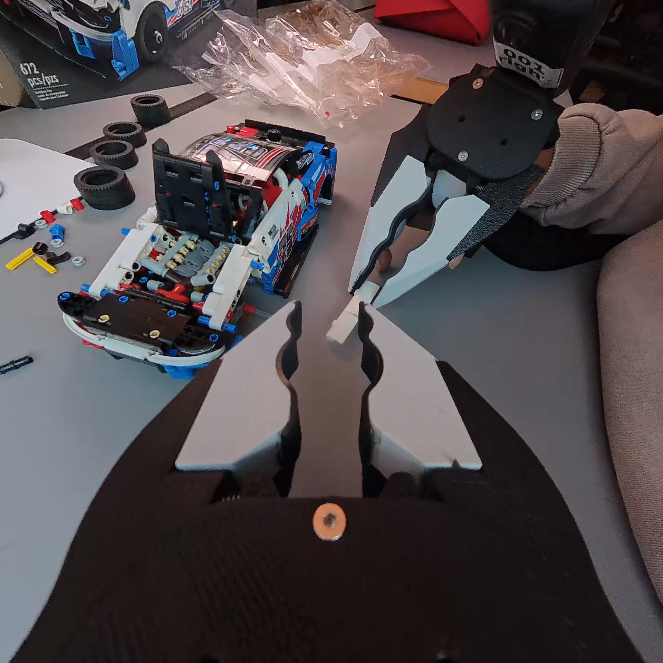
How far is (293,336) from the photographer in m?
0.106

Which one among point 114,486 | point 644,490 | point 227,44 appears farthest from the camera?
point 227,44

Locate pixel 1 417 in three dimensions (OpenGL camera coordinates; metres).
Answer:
(-0.188, -0.049, -0.159)

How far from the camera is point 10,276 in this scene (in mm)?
215

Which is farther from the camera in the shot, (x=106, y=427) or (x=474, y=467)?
(x=106, y=427)

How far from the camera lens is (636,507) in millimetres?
152

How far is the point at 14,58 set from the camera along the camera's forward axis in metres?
0.335

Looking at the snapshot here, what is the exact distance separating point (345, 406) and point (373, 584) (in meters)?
0.139

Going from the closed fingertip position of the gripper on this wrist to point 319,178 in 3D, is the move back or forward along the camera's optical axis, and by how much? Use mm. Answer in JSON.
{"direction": "forward", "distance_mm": 104}

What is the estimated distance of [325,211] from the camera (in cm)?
30.2

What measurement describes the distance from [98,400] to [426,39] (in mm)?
1024

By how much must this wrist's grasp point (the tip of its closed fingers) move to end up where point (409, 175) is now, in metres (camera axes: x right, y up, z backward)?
(0.054, 0.092, -0.038)

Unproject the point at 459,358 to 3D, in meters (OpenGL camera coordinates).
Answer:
(0.096, -0.020, -0.210)

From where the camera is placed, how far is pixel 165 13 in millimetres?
403

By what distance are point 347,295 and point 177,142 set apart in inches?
12.70

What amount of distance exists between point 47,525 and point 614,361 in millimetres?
352

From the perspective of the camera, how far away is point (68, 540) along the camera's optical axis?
5.18 inches

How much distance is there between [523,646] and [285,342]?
0.287 ft

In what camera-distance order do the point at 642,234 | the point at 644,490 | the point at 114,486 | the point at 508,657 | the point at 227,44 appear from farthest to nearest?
the point at 227,44
the point at 642,234
the point at 644,490
the point at 114,486
the point at 508,657

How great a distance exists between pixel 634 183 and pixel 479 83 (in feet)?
0.545

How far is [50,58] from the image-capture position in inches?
13.92

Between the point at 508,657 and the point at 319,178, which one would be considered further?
the point at 319,178

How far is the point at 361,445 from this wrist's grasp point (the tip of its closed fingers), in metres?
0.086

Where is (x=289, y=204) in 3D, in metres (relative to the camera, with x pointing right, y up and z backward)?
(-0.035, 0.104, -0.228)

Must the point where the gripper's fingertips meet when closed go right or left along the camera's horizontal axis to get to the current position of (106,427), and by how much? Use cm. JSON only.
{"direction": "left", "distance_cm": 13.0}

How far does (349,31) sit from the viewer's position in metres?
0.494
